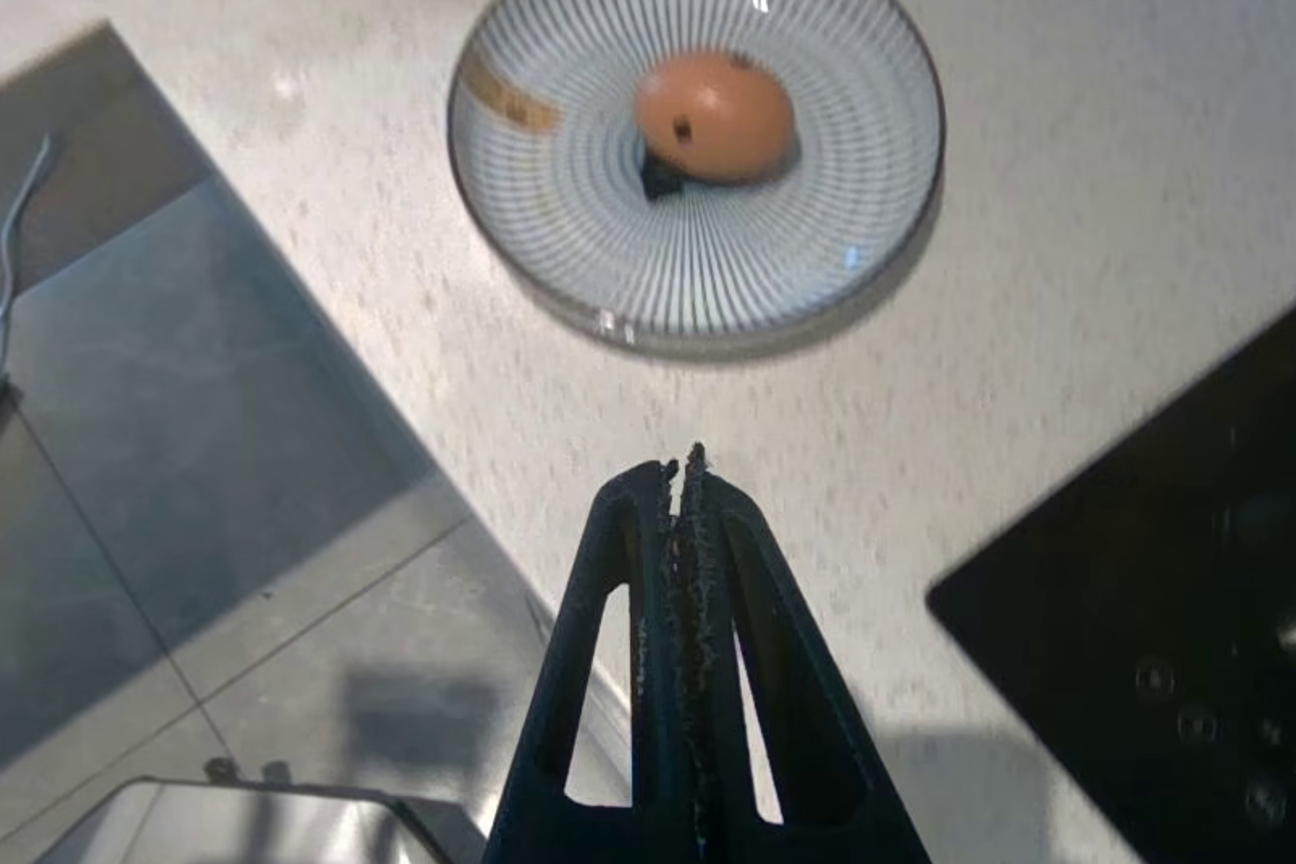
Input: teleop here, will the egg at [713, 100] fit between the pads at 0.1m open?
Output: Yes
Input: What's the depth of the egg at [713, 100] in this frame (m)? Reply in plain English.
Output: The camera is 0.356m from the egg at [713, 100].
